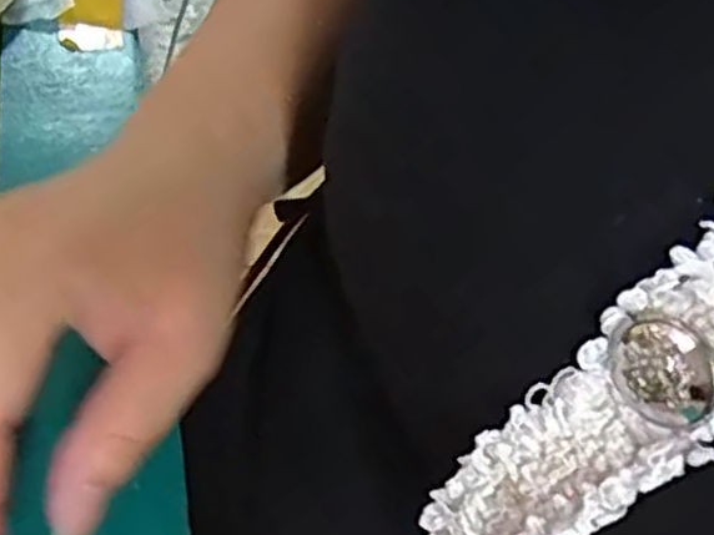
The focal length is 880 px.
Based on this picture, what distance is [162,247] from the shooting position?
22.0 cm

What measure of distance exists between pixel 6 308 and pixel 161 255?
43 mm

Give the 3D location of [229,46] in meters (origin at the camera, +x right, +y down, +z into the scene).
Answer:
(-0.043, -0.073, 0.289)

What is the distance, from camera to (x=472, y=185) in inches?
9.87

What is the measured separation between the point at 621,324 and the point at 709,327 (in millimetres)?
12

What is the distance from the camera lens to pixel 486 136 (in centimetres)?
24.8

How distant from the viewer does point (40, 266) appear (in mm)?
198

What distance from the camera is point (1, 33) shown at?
0.343 meters

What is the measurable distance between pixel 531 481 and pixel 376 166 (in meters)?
0.110

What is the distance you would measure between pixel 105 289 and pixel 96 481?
0.049 metres

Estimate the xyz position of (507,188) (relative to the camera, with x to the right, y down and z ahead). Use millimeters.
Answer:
(39, -21, 251)

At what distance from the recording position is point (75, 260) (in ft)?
0.668

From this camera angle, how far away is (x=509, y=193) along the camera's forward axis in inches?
9.89

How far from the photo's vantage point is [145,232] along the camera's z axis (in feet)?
0.715

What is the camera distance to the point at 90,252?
0.207 m

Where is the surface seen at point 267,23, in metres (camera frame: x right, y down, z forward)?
(-0.031, -0.082, 0.293)
